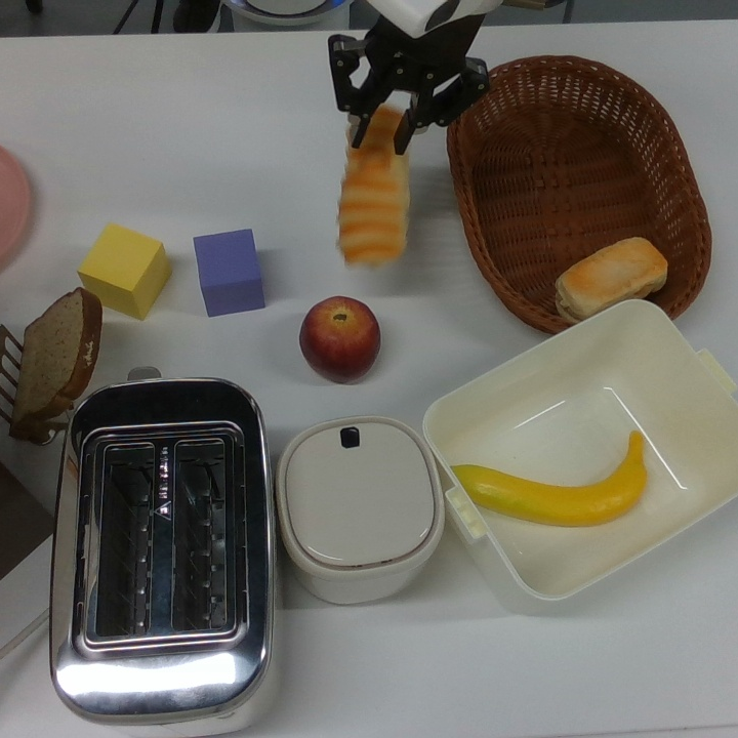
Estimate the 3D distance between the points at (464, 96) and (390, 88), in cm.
6.7
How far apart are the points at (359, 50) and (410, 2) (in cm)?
12.6
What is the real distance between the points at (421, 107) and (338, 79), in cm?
7.5
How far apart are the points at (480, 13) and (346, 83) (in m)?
0.124
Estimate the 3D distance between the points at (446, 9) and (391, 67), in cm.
10.7
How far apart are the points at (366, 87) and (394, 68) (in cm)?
5.7
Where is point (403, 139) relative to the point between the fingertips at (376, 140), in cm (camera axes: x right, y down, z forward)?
2.3, 0.3, -1.4
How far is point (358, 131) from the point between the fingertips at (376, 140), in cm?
3.2
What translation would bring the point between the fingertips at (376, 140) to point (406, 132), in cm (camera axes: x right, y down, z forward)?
2.6, -0.2, -2.1
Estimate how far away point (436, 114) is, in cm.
78.6
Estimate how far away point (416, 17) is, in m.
0.605
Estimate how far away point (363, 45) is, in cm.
71.9
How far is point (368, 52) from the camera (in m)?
0.719
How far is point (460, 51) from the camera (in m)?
0.697
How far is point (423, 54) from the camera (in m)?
0.689
